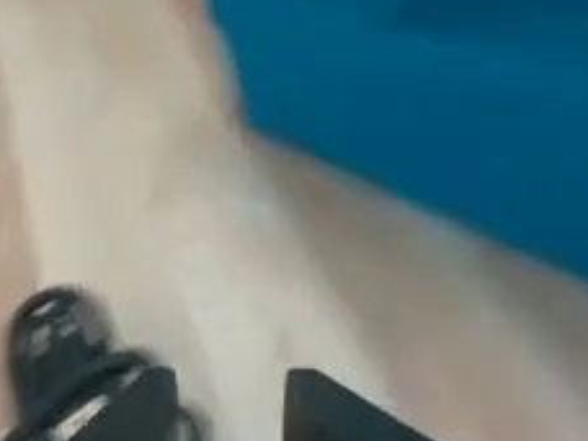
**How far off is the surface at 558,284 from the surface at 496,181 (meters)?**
Approximately 0.04 m.

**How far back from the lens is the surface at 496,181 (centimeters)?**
Approximately 26 cm.

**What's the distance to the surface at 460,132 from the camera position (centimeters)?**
Approximately 26 cm.

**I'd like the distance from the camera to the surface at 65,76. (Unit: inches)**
Approximately 15 in.

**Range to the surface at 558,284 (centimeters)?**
Approximately 27 cm.

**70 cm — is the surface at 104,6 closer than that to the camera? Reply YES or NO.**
YES.

